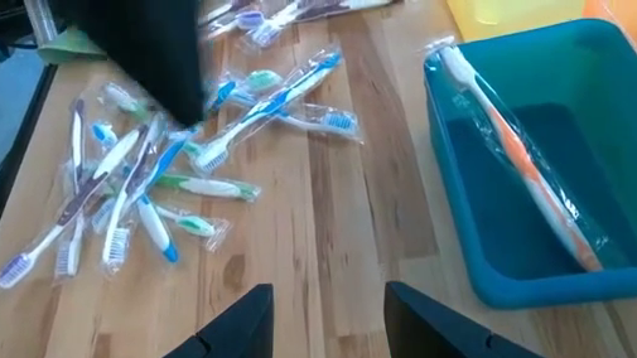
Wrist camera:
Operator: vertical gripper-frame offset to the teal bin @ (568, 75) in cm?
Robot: up: 5.5
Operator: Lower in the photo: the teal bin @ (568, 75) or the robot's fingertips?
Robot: the robot's fingertips
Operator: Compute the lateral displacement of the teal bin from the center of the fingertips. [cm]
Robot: right: 19.3
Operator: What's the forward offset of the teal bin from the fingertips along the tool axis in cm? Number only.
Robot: 23.0
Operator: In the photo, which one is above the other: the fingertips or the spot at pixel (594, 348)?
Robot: the fingertips
